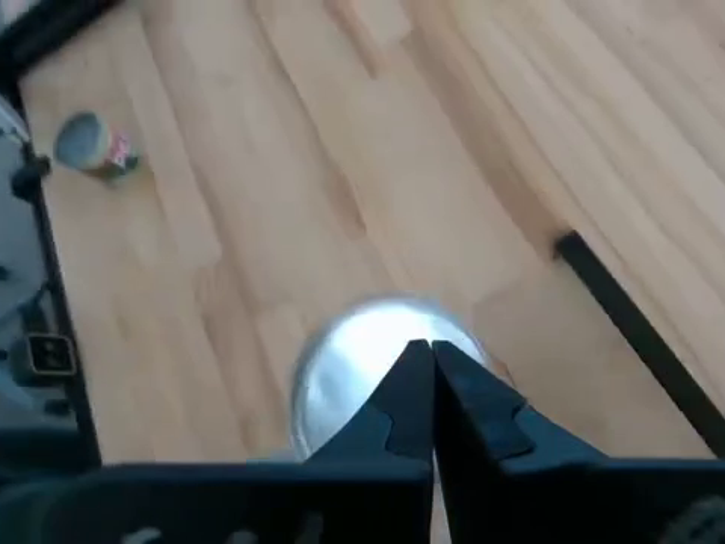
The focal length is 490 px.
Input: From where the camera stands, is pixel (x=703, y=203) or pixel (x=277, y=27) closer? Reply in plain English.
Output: Pretty sure it's pixel (x=703, y=203).
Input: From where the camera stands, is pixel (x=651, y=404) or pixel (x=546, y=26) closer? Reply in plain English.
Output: Pretty sure it's pixel (x=651, y=404).
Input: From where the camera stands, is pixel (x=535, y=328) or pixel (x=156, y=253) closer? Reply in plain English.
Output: Pretty sure it's pixel (x=535, y=328).
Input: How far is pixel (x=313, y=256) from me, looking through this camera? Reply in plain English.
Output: Its depth is about 45.7 cm.
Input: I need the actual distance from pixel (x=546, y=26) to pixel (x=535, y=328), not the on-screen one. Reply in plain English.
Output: Around 27.4 cm, point to point.
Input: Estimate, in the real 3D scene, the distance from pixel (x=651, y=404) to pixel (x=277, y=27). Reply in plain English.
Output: roughly 51.4 cm
